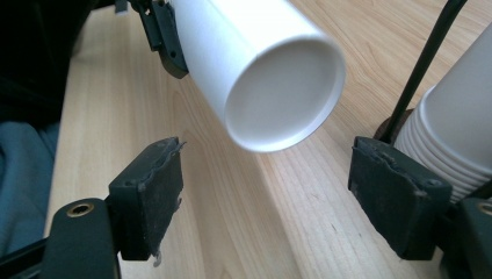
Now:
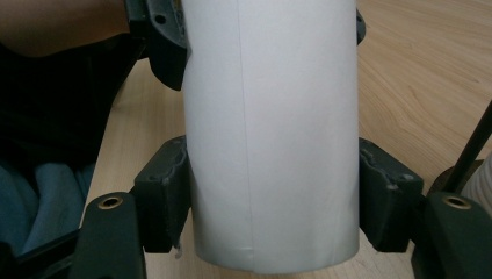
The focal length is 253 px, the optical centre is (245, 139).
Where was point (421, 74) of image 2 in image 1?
[379, 32]
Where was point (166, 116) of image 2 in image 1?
[132, 72]
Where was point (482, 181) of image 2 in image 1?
[411, 123]
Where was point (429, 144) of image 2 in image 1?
[379, 96]
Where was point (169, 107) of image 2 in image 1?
[135, 62]
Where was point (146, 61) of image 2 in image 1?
[104, 11]
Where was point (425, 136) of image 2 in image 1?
[376, 89]
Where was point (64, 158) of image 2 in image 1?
[24, 117]
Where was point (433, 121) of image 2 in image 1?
[384, 75]
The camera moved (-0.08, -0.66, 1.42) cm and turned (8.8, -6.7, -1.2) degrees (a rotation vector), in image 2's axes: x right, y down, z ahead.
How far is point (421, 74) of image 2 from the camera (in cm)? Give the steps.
In image 1: (379, 32)
Lens distortion: small
With the camera's turn undone = (379, 32) rotated by (-8.8, 6.7, 1.2) degrees = (413, 73)
Disparity in x = 413 - 421 = -8 px, too small to triangulate
Depth by eye ≈ 28.1 cm
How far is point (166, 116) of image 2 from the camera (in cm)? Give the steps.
In image 1: (132, 72)
Lens distortion: small
With the camera's turn undone = (132, 72) rotated by (-8.8, 6.7, 1.2) degrees = (169, 112)
Disparity in y = 112 - 116 = -4 px, too small to triangulate
Depth by eye ≈ 31.4 cm
